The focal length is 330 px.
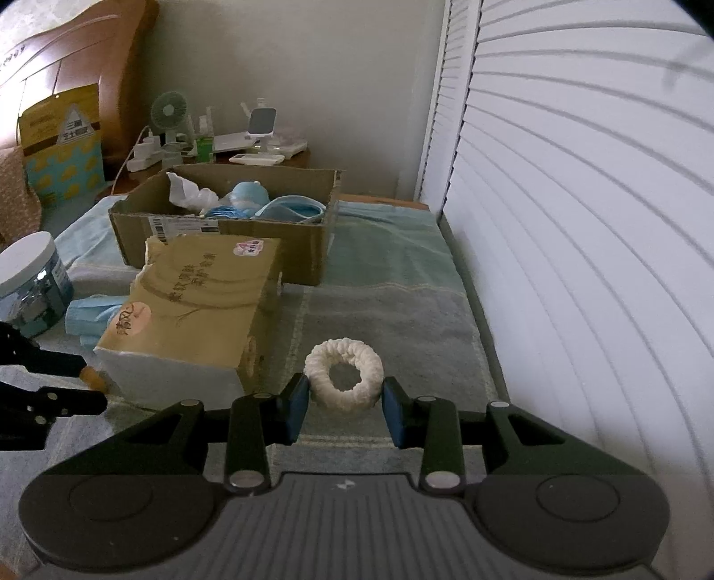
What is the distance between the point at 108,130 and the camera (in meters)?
0.651

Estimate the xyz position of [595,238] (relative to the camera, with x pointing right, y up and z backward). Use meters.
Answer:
(0.139, 0.038, -0.145)

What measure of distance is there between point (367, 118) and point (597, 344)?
899 millimetres

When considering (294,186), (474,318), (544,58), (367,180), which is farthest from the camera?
(367,180)

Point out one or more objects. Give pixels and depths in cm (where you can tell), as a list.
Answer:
- white scrunchie (344,374)
- cardboard box (223,227): 26.1 cm
- tissue pack (197,312): 17.8 cm

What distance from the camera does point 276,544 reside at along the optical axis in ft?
0.124

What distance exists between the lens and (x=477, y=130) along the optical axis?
0.342m

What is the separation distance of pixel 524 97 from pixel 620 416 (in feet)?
0.855

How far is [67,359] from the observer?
177mm

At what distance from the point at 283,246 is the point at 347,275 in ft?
0.235

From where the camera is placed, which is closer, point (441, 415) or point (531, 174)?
point (441, 415)

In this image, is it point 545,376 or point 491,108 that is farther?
point 491,108

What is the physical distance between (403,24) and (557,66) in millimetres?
761

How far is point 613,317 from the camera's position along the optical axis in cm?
12.8

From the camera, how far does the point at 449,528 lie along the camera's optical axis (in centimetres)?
4.1

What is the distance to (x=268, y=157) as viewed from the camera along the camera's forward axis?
708 millimetres

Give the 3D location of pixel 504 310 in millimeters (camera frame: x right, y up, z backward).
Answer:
(135, -4, -262)

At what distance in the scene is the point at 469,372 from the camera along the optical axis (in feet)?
0.765
